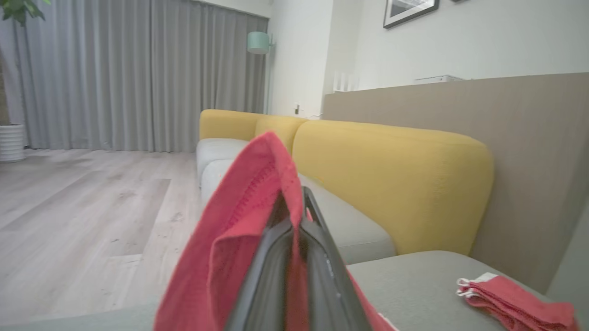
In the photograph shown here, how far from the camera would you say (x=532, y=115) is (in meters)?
0.656

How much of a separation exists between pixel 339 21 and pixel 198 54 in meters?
2.234

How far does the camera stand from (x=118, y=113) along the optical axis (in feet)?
9.653

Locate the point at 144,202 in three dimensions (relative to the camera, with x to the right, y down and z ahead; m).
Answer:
(-1.054, 0.190, 1.550)

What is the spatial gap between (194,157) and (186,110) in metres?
0.743

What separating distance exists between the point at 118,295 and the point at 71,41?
3.455 metres

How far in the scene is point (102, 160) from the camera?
8.123 ft

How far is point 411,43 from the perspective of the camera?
4.567 feet

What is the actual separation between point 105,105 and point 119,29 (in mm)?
973

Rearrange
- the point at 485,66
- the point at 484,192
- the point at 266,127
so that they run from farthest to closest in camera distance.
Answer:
the point at 266,127 > the point at 485,66 > the point at 484,192

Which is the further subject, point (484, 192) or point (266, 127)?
point (266, 127)

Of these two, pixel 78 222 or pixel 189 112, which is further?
pixel 189 112

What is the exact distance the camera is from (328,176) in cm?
118.6

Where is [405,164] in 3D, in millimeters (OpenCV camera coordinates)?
(369, -37, 745)

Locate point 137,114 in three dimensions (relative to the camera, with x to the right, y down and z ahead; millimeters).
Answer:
(-2158, -846, 3030)

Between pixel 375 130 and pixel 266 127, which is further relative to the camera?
pixel 266 127

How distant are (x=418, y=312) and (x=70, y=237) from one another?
149.8 cm

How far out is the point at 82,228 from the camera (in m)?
1.147

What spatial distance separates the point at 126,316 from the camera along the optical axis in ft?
1.080

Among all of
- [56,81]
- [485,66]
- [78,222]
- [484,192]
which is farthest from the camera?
[56,81]

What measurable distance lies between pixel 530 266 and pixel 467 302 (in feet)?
1.637

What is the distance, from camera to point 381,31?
63.79 inches

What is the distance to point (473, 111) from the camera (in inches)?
32.10
